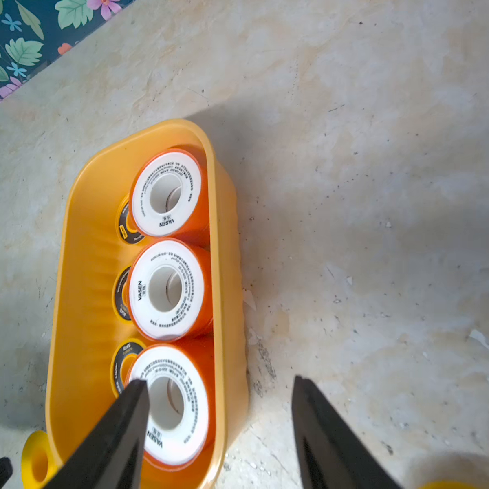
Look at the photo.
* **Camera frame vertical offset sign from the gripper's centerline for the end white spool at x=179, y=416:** down
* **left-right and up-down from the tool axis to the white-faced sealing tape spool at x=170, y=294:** left 2.9 cm, then down 3.7 cm
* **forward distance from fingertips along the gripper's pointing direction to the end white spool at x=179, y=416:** 4.8 cm
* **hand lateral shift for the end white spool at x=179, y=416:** left 2.0 cm
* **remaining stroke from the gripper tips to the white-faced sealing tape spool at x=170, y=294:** 10.2 cm
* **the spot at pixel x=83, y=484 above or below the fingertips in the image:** below
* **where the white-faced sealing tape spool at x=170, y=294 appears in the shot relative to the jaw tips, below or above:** above
